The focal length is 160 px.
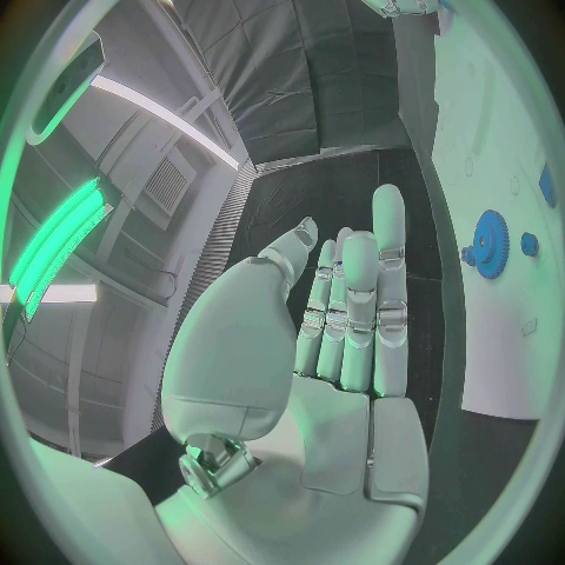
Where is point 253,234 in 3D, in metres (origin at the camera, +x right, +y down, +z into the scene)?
(-0.234, -0.286, 1.136)

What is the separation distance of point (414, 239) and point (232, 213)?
1413 mm

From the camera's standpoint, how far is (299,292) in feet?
2.69

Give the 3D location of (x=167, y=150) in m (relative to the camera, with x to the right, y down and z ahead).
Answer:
(-1.232, -1.117, 1.177)

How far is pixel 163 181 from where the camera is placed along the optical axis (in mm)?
1347

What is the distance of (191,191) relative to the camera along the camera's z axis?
1.69 meters

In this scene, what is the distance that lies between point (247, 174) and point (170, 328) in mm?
1474

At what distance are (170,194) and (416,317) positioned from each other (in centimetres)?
230.3

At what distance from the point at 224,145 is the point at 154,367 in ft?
9.20

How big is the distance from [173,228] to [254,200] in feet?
3.48

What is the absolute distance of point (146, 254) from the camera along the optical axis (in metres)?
1.35

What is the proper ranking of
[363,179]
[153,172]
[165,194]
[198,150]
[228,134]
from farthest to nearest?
[228,134], [198,150], [165,194], [153,172], [363,179]

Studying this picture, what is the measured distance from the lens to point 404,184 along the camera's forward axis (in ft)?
2.45

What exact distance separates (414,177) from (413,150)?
0.27 metres

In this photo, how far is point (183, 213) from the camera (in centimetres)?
160.1

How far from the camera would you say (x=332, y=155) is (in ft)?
3.60

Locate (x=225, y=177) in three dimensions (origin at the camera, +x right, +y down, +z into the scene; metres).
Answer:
(-0.774, -1.097, 1.802)

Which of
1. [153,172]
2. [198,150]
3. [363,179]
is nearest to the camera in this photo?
[363,179]

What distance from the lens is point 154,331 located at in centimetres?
122.8

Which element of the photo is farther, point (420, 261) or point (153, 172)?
point (153, 172)

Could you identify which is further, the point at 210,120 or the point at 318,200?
the point at 210,120

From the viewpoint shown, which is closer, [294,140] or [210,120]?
[294,140]

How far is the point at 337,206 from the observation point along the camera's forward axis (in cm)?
90.6
